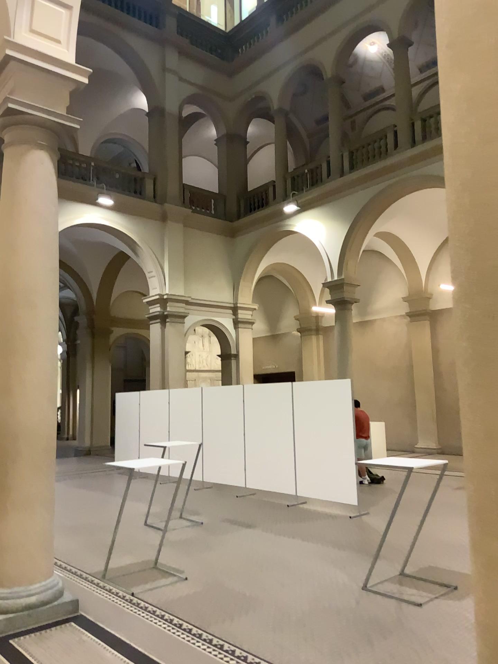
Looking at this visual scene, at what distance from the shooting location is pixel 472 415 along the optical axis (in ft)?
4.78

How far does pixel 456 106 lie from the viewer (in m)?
1.59

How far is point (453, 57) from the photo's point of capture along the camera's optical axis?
160 centimetres

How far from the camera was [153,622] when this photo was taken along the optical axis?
4098 mm

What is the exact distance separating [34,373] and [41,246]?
111cm

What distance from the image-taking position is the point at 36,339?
4.62m

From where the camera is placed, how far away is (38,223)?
4809 millimetres

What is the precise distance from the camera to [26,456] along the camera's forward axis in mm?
4445

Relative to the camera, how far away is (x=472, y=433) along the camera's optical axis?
4.78ft

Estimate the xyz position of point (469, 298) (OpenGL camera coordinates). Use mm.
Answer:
(596, 71, -1484)

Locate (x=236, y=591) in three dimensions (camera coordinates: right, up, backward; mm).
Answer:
(-101, -2263, -4684)

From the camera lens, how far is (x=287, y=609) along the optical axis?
14.2ft

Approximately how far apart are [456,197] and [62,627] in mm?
4100

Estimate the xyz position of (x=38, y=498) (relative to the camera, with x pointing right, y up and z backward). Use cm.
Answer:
(-171, -141, -450)

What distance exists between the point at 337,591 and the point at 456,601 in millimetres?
952
